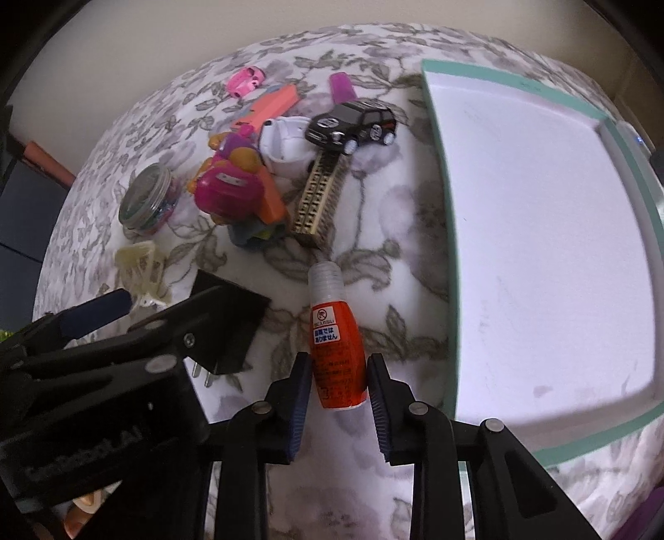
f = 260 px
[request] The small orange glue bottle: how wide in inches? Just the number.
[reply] 1
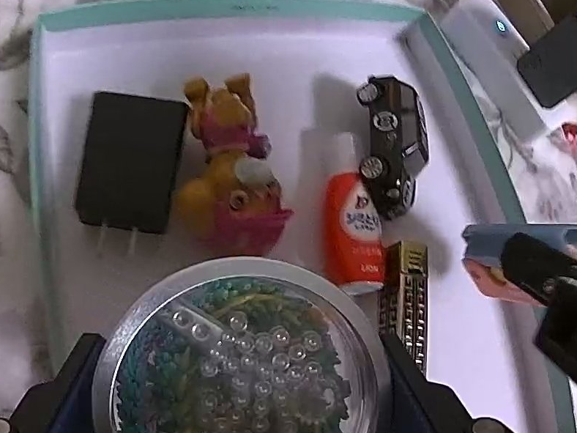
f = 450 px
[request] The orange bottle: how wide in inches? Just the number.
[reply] 1
